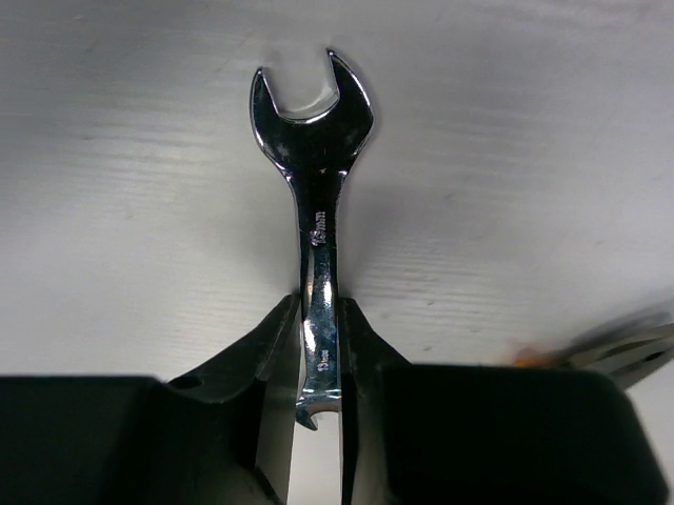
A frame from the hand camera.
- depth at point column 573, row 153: 4.4 in
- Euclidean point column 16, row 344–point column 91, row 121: 4.5 in
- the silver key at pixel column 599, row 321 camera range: not in frame
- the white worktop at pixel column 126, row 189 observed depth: 4.9 in
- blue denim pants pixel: no blue denim pants in view
